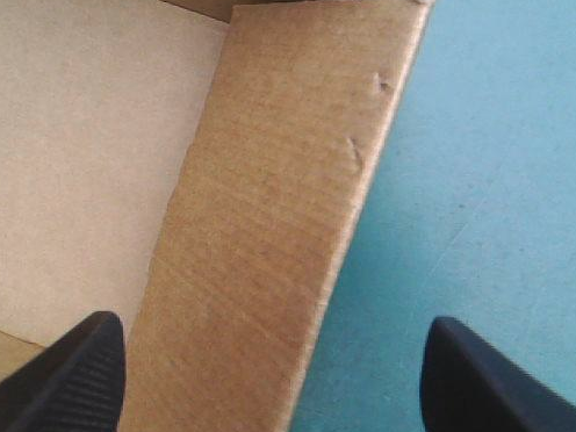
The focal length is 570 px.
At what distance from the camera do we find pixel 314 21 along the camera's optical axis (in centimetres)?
18.0

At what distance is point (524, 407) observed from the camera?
0.283 ft

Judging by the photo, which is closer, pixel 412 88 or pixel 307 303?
pixel 307 303

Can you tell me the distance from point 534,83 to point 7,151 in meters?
0.246

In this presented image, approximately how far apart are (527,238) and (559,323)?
3.8cm

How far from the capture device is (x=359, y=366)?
0.263 metres

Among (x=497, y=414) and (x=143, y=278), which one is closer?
(x=497, y=414)

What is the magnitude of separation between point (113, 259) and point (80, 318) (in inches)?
1.27

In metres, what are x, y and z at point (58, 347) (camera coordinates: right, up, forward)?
(-0.040, -0.023, 0.099)

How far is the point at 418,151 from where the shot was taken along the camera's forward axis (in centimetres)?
26.0

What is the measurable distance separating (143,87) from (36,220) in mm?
83

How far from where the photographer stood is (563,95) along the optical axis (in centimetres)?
25.3

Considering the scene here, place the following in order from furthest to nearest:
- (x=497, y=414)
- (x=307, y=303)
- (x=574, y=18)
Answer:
1. (x=574, y=18)
2. (x=307, y=303)
3. (x=497, y=414)

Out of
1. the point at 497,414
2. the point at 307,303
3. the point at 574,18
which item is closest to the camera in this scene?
the point at 497,414

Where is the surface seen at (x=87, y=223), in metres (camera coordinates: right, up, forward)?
(-0.096, -0.004, 0.272)

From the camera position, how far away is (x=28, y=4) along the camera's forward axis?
27.4 centimetres

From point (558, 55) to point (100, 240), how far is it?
222mm

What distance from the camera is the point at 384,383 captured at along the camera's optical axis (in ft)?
0.860

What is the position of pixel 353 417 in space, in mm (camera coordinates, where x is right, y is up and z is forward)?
(29, -91, 264)

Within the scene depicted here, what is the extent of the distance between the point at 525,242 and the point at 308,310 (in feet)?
0.469

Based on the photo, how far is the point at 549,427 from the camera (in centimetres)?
8.1

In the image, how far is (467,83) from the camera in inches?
10.12

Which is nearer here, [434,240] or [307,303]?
[307,303]
